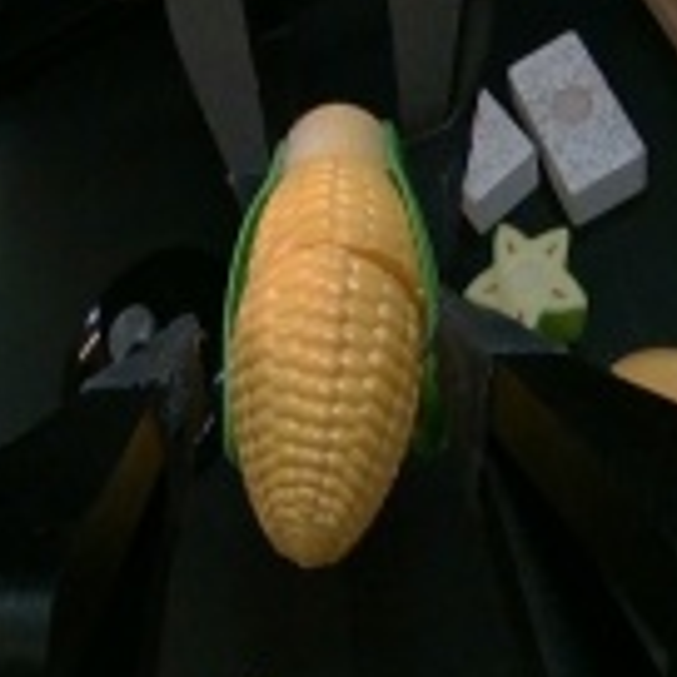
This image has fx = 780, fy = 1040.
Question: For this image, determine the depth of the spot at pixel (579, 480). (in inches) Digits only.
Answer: 3.7

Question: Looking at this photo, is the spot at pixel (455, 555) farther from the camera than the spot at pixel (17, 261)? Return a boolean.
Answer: false

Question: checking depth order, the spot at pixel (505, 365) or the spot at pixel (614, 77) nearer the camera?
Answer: spot at pixel (505, 365)

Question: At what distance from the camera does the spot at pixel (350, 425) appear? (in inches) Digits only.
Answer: 5.4

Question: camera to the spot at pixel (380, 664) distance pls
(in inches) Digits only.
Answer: 12.9

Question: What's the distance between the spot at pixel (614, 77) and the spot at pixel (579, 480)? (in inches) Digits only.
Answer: 14.1

